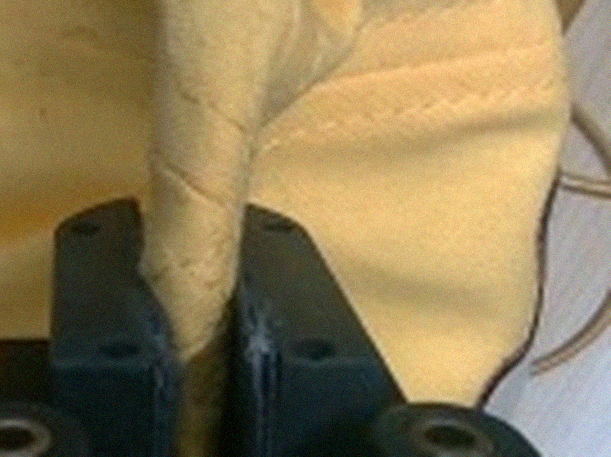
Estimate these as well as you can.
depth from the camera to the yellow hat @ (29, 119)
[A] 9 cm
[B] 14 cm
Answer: B
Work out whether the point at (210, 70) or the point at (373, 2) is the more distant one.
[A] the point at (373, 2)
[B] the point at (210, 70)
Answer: A
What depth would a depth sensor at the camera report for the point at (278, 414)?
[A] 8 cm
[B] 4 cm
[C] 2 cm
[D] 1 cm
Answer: A
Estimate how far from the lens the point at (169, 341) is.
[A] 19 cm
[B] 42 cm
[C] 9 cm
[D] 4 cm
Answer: C
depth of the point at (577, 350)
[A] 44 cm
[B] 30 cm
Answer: A
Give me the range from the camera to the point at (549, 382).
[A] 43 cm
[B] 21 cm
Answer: A
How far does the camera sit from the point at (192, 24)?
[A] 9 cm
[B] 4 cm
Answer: A
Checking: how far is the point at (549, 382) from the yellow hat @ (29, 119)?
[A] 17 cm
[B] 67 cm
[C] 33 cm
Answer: C
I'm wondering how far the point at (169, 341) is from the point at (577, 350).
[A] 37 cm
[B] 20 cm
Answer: A
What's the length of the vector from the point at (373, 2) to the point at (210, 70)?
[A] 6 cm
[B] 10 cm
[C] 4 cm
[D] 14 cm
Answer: A
